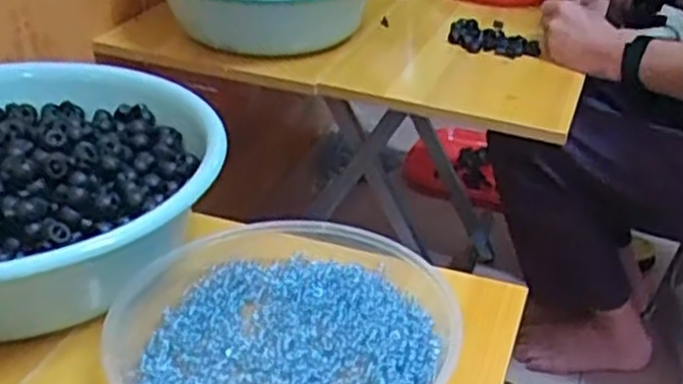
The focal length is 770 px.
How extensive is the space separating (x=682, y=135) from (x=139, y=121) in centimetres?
67.4

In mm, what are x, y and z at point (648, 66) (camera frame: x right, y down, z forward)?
(342, -140, 831)

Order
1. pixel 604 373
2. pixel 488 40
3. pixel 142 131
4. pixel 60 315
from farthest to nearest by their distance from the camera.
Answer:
pixel 604 373 → pixel 488 40 → pixel 142 131 → pixel 60 315

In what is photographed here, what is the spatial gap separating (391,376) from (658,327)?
94.5cm

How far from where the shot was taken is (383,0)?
112.3 cm

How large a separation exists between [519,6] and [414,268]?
66.7 centimetres

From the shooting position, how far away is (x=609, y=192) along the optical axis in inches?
39.25

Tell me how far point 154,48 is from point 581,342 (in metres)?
0.744

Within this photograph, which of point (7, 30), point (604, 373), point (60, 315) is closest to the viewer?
point (60, 315)

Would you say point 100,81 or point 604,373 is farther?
point 604,373

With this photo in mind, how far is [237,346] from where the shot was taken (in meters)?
0.536

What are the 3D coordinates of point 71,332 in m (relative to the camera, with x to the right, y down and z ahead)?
(-0.181, 0.097, 0.549)

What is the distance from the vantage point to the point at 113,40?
98.7 centimetres

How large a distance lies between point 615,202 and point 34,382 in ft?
2.500

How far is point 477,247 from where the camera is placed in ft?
4.553

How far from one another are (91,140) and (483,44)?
556 mm

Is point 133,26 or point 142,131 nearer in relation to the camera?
point 142,131

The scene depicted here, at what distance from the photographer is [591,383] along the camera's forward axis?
1154mm

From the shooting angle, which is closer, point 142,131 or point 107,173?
point 107,173

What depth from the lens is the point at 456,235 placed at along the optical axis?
157.7cm

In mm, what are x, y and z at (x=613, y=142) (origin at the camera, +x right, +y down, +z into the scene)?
(348, -64, 956)

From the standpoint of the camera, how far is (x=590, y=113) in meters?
0.963

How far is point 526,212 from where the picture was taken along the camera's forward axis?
1.062 m
